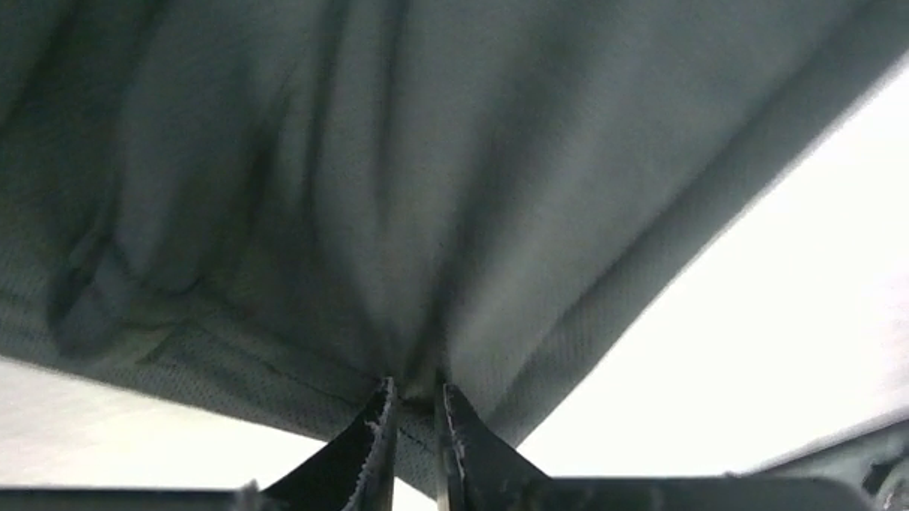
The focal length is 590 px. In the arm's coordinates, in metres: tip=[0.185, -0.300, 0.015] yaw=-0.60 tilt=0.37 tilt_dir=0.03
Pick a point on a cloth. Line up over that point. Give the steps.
Cloth: pixel (402, 158)
Going straight down, the gripper lands at: (411, 382)
Offset right in the image ≈ -0.001 m
Offset up in the image ≈ 0.060 m
Image right, in the arm's axes = (cos(yaw), sin(yaw)) = (cos(-0.60), sin(-0.60)) = (0.825, -0.565)
Image up, in the arm's axes = (-sin(yaw), cos(yaw)) = (0.565, 0.825)
Move = offset right × image right + offset up × image up = -0.001 × (0.825, -0.565) + 0.060 × (0.565, 0.825) = (0.033, 0.050) m
Target = tip + move = (0.185, -0.300) + (0.033, 0.050) = (0.218, -0.250) m
Distance to move = √(0.033² + 0.050²) = 0.060 m
Lined up before the move (within 0.02 m)? 0.060 ≥ 0.02, so no
